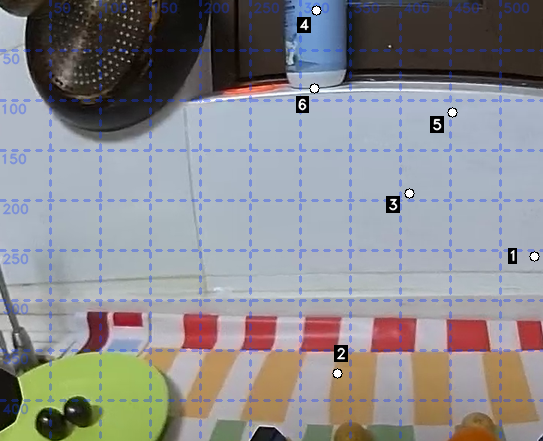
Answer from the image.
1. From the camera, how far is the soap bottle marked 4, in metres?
0.416
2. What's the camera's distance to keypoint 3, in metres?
0.440
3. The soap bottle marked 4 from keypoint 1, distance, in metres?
0.330
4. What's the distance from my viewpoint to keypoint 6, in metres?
0.445
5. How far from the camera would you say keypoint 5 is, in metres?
0.408
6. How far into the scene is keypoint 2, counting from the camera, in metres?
0.409
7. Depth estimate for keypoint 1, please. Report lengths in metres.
0.425
